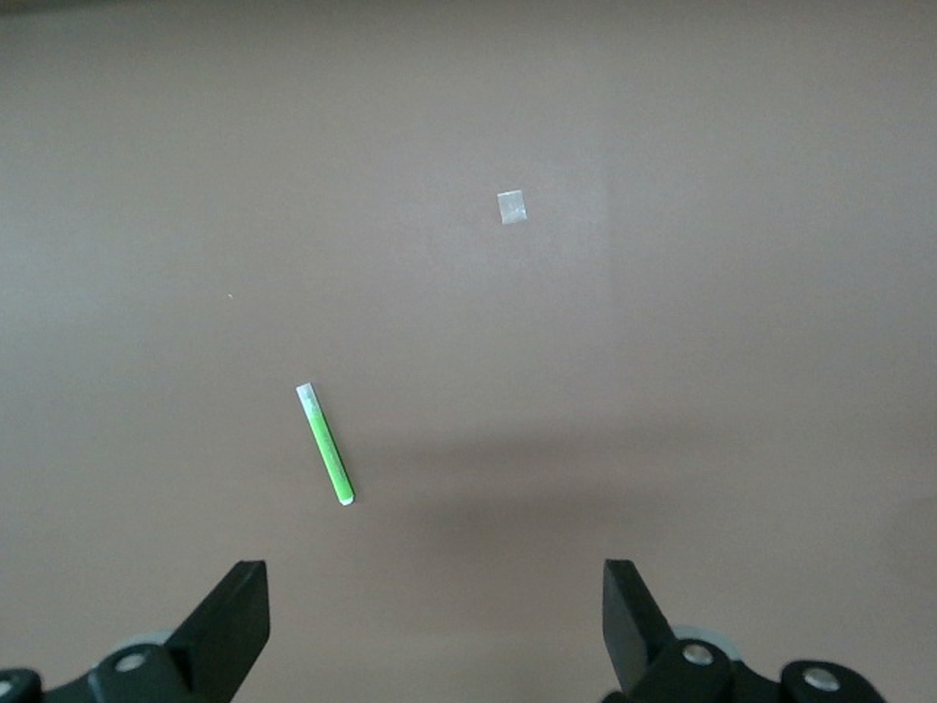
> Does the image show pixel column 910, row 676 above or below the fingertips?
Below
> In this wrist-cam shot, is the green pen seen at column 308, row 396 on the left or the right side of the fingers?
Left
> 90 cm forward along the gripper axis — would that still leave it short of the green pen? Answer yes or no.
No
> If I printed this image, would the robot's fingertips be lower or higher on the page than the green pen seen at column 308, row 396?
Lower
